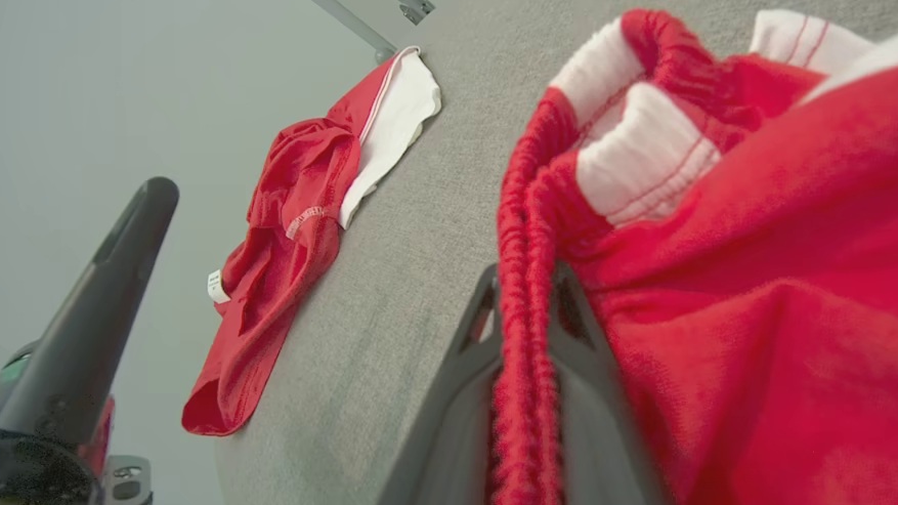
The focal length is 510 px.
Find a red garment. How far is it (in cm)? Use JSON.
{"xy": [300, 220], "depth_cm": 36.3}
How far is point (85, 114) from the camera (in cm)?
73.8
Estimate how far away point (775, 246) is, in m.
0.093
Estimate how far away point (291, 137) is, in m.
0.435
